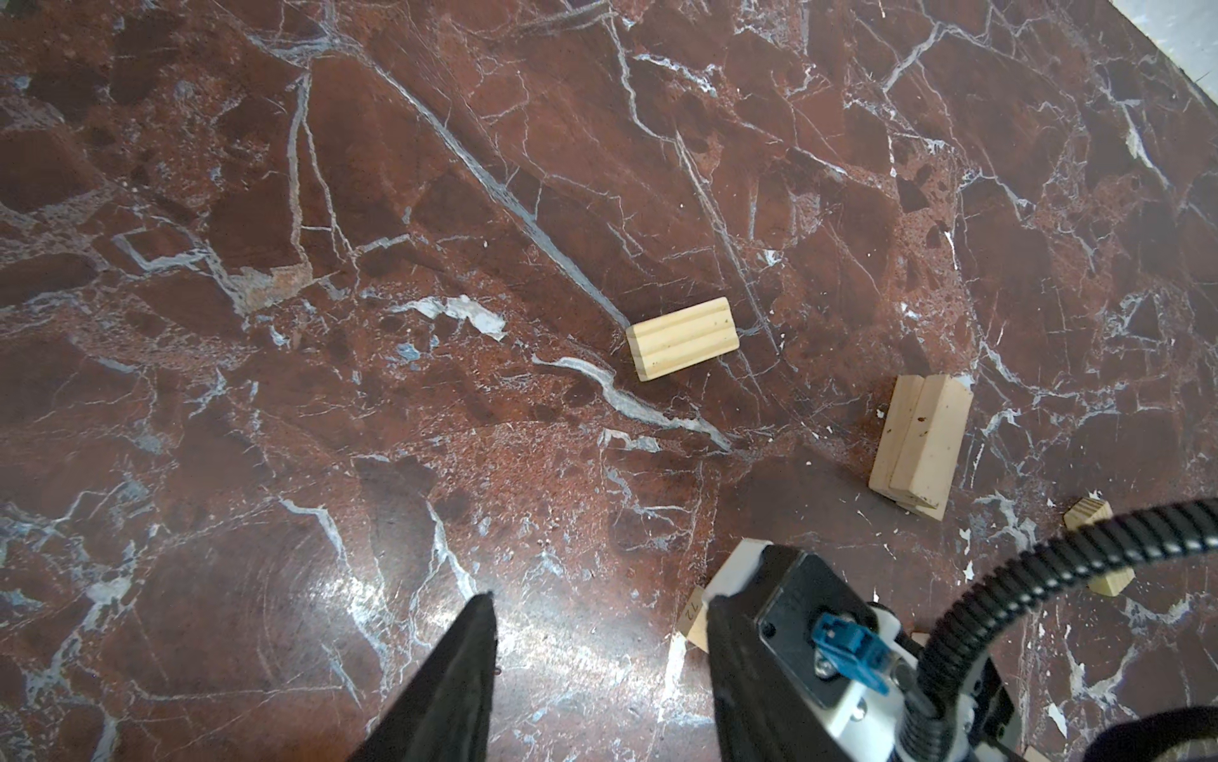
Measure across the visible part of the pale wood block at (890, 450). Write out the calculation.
Actual size ≈ 7.6 cm
Endpoints: (879, 493), (911, 375)
Size in the image = √((911 - 879)² + (493 - 375)²) = 122 px
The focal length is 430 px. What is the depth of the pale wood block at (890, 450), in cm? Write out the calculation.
Depth = focal length × actual size / size in the image = 430 × 7.6 / 122 = 26.8 cm
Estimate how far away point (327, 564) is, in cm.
20.0
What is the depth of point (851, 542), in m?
0.28
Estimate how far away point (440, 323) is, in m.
0.22
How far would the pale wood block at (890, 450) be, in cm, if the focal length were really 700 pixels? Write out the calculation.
Depth = focal length × actual size / size in the image = 700 × 7.6 / 122 = 43.6 cm
